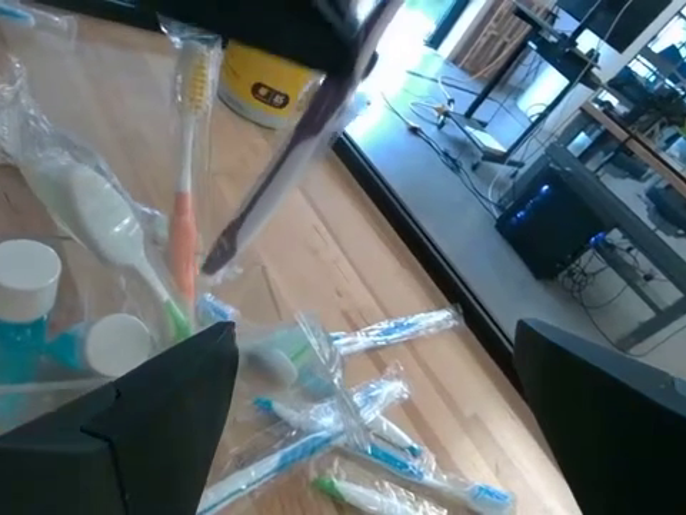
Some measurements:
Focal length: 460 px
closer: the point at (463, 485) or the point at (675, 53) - The point at (463, 485)
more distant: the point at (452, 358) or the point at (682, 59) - The point at (682, 59)
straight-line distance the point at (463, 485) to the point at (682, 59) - 13 feet
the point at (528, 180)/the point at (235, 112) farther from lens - The point at (528, 180)
